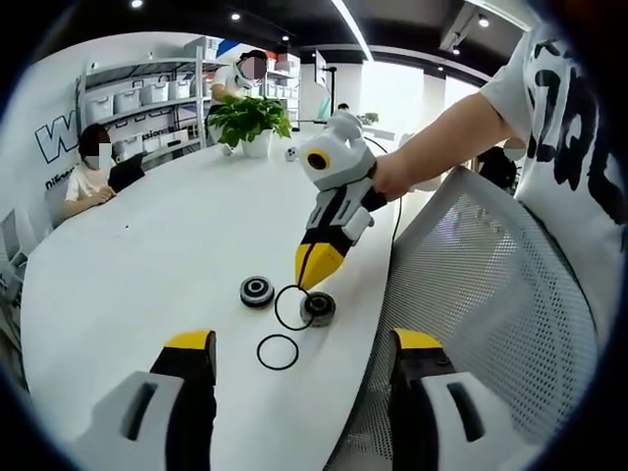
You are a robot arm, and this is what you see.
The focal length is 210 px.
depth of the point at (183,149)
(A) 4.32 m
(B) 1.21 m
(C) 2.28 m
(C)
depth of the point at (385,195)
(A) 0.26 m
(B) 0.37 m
(A)
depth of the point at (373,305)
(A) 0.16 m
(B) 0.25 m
(B)
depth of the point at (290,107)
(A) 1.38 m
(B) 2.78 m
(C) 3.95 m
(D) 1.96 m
(C)
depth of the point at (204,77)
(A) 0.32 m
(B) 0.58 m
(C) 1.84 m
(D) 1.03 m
(C)
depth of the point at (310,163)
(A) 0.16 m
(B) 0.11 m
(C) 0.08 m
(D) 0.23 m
(D)
